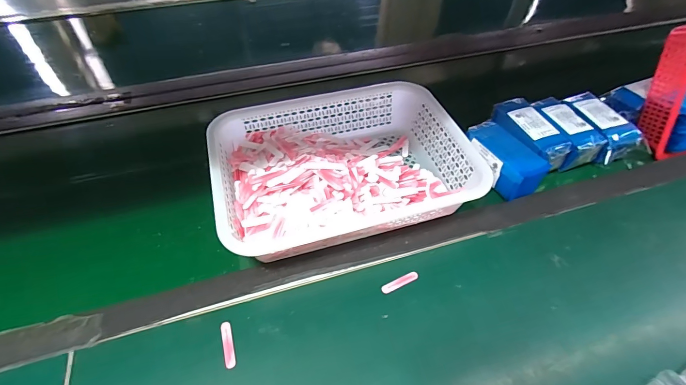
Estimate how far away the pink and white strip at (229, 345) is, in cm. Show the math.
Opposite edges: (224, 321), (231, 368)
Real span: about 5.4 cm
Span in the image = sqrt((231 - 224)^2 + (368 - 321)^2) = 48 px
Focal length: about 360 px
Distance = focal length * real span / span in the image = 360 * 5.4 / 48 = 40.5 cm
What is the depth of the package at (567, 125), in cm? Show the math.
Opposite edges: (551, 97), (579, 166)
Real span: about 12.6 cm
Span in the image = sqrt((579 - 551)^2 + (166 - 97)^2) = 74 px
Distance = focal length * real span / span in the image = 360 * 12.6 / 74 = 61.3 cm
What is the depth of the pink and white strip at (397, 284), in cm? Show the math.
Opposite edges: (381, 291), (417, 273)
Real span: about 5.2 cm
Span in the image = sqrt((417 - 381)^2 + (291 - 273)^2) = 40 px
Distance = focal length * real span / span in the image = 360 * 5.2 / 40 = 46.8 cm
